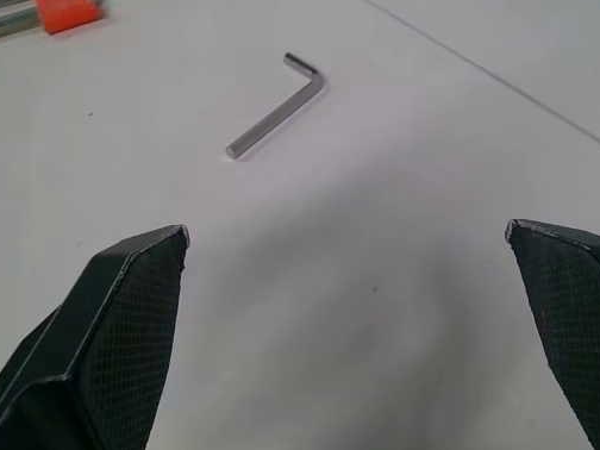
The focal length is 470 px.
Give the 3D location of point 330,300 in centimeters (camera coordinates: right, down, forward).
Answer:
(1.0, 2.5, 15.9)

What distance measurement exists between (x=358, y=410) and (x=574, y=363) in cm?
7.6

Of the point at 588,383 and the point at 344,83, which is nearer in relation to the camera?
the point at 588,383

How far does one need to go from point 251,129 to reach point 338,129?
0.038m

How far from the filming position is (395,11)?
260 millimetres

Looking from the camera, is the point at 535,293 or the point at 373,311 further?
the point at 373,311

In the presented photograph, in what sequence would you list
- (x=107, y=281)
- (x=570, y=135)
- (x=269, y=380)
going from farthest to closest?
(x=570, y=135) > (x=269, y=380) > (x=107, y=281)

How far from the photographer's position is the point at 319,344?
0.492 feet

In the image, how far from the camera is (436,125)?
0.688 feet

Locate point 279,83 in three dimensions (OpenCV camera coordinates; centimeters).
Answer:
(-1.0, -6.7, 22.1)

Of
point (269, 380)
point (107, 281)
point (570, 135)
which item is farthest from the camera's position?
point (570, 135)

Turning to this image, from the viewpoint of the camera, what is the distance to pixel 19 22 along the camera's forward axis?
0.239 m

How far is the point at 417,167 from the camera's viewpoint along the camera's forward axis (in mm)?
195

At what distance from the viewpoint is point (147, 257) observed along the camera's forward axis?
78 millimetres

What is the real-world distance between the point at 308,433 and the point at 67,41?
21.4 centimetres

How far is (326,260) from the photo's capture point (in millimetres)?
168

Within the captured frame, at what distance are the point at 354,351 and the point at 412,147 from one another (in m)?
0.095

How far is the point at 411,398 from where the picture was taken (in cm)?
14.3

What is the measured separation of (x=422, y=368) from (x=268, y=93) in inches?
5.42

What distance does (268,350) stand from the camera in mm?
145

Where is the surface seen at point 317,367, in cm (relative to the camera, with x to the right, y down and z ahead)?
(0.6, 4.4, 14.6)

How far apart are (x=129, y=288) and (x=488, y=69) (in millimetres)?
222

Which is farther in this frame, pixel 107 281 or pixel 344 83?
pixel 344 83
